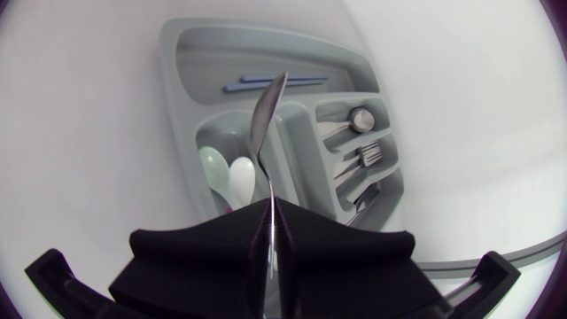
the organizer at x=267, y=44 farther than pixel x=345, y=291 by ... 168 millimetres
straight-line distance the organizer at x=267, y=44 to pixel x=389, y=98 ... 533 millimetres
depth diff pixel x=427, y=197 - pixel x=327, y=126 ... 271 millimetres
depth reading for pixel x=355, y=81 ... 359 millimetres
